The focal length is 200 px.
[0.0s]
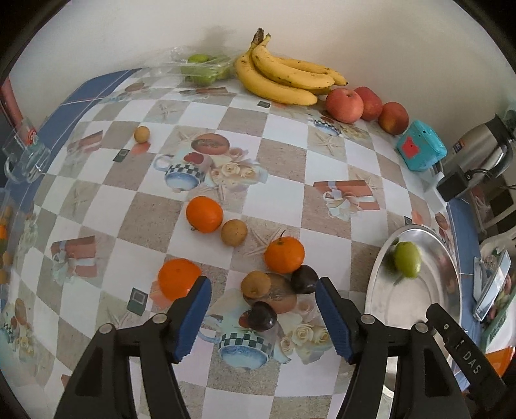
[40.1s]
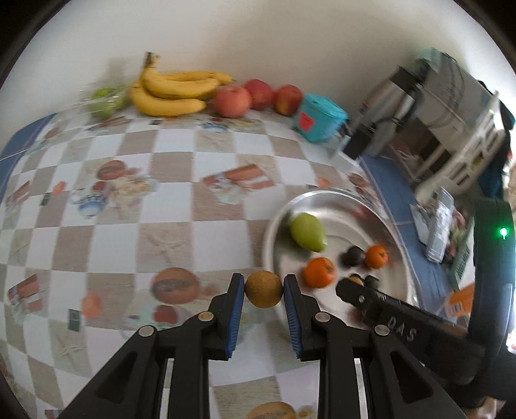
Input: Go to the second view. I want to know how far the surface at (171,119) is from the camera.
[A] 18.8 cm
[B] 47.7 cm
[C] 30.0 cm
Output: C
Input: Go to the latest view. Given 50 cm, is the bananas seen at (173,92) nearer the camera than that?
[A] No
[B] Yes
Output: B
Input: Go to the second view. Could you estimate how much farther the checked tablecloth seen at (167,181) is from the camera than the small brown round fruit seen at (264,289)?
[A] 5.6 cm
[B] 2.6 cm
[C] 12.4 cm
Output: C
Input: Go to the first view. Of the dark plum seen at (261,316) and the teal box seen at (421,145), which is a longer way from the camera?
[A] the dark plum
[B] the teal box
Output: B
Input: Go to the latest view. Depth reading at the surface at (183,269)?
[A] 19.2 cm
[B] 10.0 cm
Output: A
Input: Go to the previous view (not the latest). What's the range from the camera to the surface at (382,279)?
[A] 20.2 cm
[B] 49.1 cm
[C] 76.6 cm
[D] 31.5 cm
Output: A
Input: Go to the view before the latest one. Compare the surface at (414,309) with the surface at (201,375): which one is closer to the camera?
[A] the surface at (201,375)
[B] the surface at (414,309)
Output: A
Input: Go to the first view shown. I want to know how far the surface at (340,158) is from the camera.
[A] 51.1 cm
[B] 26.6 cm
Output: B
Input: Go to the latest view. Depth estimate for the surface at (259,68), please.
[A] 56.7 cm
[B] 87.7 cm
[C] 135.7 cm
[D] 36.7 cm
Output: D
